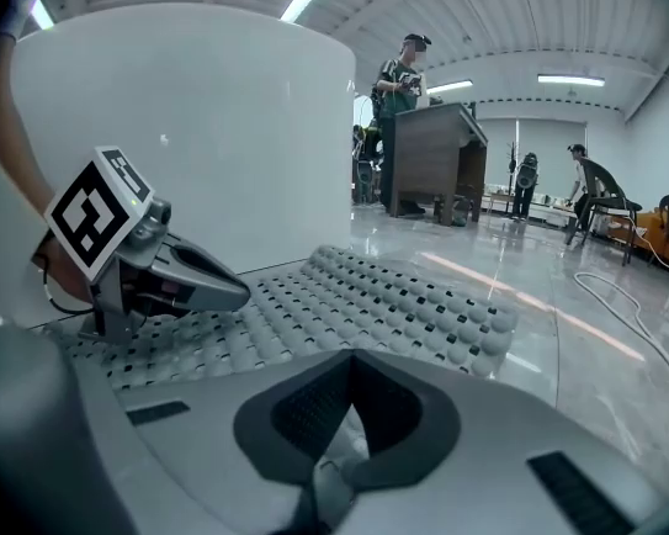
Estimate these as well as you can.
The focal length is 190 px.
From where the camera sits, does pixel (329, 184) lie nearer than pixel (245, 337)? Reply YES or NO.
Answer:
NO.
Distance between pixel (314, 238) and pixel (346, 100) please
Answer:
36.6 cm.
How much further away from here is pixel (455, 247) than pixel (346, 100)?
Answer:
20.4 cm.
